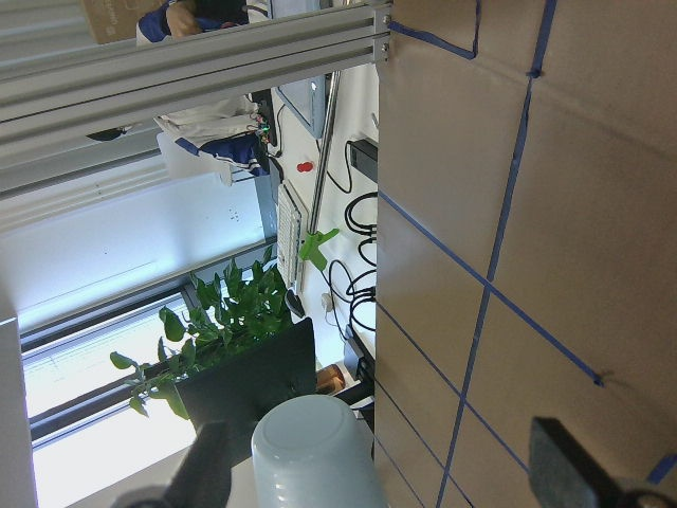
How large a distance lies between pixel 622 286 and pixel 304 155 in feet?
2.782

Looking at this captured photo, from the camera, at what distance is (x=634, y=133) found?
363 mm

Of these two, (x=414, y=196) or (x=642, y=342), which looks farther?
(x=414, y=196)

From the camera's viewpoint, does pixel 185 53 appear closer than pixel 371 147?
Yes

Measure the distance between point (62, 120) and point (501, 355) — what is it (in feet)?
1.801

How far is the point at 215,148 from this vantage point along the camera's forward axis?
1700 millimetres

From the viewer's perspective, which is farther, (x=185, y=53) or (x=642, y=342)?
(x=185, y=53)

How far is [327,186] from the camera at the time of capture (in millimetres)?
1096

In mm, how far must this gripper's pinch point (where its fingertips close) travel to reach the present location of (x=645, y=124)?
321

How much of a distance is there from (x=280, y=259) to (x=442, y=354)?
0.926 metres

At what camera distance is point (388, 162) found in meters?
0.689

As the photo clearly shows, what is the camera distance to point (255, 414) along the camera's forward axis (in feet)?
3.928

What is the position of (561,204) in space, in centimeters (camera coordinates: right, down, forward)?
(19.8, -4.2, 44.7)

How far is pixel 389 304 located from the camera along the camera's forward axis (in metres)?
0.867

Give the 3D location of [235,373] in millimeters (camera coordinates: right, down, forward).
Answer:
(-237, 266, 1066)

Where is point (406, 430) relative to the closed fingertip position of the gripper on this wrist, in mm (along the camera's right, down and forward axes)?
(120, 317, 869)

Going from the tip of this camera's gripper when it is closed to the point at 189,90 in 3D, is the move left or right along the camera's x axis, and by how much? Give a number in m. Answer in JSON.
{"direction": "left", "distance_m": 0.165}

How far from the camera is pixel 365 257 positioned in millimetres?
964

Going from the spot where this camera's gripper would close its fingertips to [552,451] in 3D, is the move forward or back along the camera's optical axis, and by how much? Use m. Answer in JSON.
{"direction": "back", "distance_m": 0.030}

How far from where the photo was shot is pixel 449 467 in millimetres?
906

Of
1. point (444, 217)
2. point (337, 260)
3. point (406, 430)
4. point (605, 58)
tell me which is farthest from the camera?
point (337, 260)

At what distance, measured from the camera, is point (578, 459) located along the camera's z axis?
0.119m

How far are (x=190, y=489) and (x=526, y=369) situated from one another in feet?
1.794

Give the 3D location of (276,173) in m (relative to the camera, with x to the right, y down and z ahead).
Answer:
(-0.189, -0.217, 1.362)

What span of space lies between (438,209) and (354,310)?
56.2 cm

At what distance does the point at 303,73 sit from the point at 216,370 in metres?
0.703

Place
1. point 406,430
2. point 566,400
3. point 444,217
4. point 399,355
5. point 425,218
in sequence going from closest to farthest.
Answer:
point 566,400 < point 444,217 < point 425,218 < point 399,355 < point 406,430
